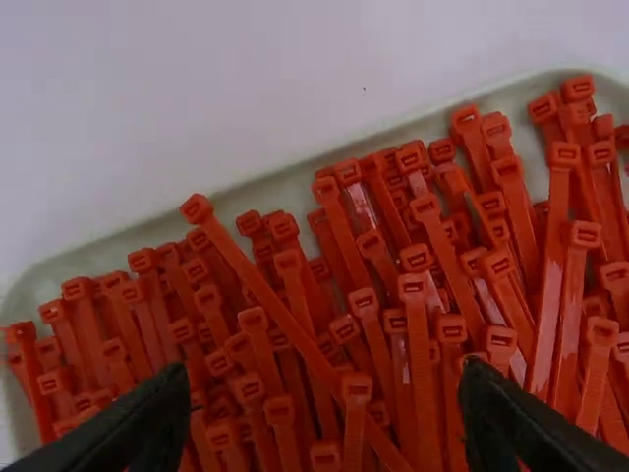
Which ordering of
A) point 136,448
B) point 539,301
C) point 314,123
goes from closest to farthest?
point 136,448 → point 539,301 → point 314,123

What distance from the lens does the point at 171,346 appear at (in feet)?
0.465

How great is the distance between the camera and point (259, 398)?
126 mm

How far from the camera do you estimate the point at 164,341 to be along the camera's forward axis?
142 millimetres

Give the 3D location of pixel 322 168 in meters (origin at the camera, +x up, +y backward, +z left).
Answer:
(0.027, -0.148, 0.000)

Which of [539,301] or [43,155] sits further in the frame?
[43,155]

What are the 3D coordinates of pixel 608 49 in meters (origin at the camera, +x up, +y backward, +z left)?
(0.077, -0.154, -0.116)

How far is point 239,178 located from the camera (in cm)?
16.1

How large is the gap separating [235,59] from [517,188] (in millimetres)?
128

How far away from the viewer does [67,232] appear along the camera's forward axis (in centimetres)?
16.4

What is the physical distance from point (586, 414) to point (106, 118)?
214 millimetres

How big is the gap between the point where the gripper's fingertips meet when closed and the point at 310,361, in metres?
0.031

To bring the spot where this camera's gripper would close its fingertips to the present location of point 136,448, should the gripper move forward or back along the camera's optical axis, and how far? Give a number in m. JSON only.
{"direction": "back", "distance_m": 0.038}

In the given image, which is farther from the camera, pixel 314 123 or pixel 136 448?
pixel 314 123

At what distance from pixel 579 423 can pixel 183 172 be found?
16.9cm

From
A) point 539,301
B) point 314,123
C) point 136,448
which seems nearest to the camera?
point 136,448

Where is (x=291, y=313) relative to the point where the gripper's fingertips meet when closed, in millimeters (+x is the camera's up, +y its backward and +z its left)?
(10, -35, 11)

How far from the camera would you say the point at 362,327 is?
0.427 ft

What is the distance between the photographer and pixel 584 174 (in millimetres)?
135

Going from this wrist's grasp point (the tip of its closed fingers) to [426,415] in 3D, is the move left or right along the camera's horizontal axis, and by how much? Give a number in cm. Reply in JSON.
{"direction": "right", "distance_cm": 3.2}

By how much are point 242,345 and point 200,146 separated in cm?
8.7

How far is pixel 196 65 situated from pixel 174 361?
126 mm

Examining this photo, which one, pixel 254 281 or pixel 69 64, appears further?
pixel 69 64

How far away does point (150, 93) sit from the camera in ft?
0.558

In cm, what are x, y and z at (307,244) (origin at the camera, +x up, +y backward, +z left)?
(-0.2, -14.8, 0.6)

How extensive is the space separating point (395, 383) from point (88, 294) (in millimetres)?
121

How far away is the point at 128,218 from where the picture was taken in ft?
0.535
